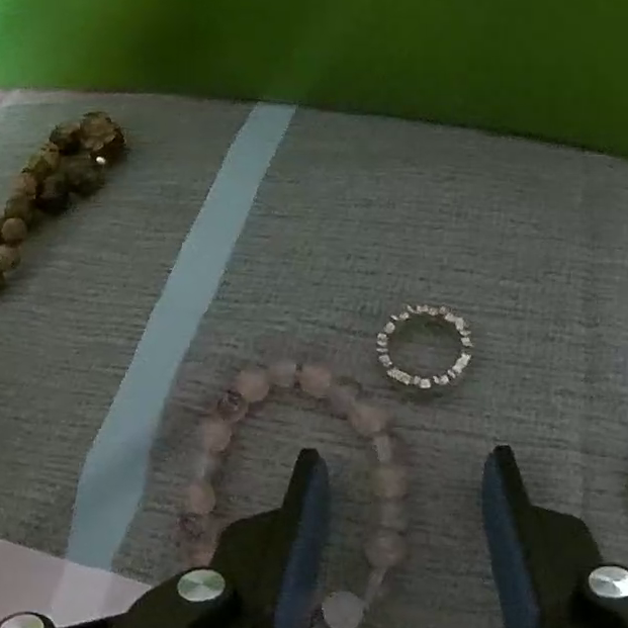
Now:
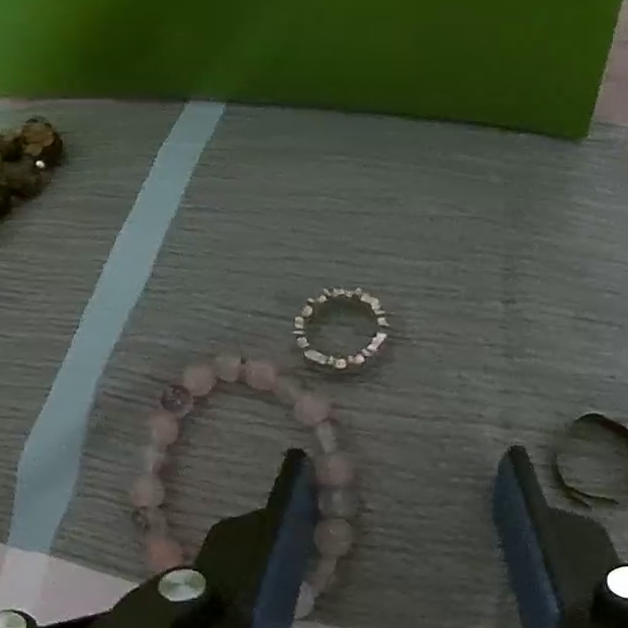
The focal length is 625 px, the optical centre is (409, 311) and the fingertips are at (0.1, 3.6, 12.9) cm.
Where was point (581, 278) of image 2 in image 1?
out of view
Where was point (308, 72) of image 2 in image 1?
[383, 79]
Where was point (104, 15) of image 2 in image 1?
[170, 9]
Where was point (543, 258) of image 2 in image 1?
[622, 282]
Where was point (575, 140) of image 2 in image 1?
out of view
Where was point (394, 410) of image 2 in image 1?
[479, 432]
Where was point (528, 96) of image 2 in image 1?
[606, 115]
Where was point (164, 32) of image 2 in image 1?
[228, 30]
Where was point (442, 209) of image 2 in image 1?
[522, 228]
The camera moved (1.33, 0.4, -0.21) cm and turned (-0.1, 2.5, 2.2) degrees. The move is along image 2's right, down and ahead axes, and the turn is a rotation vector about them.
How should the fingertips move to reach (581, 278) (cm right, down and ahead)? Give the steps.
Same point in image 1: out of view, so can't triangulate
Depth by eye ~ 15.8 cm
Right of the camera ~ 4.5 cm
Down from the camera ~ -0.9 cm
From the fingertips = (right, down, depth) - fingertips = (4.5, -0.9, 15.8) - (0.1, 3.6, 12.9) = (4.4, -4.5, 2.9) cm
If I closed now, would that point be between the fingertips? no
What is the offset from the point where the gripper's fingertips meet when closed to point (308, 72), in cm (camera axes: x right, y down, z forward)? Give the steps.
Same point in image 1: (383, 79)
Lens distortion: too large to triangulate
Depth by eye ~ 17.9 cm
Right of the camera ~ -3.1 cm
Down from the camera ~ -7.3 cm
From the fingertips = (right, down, depth) - fingertips = (-3.1, -7.3, 17.9) - (0.1, 3.6, 12.9) = (-3.2, -10.9, 5.0) cm
If I closed now, would that point be between the fingertips? no
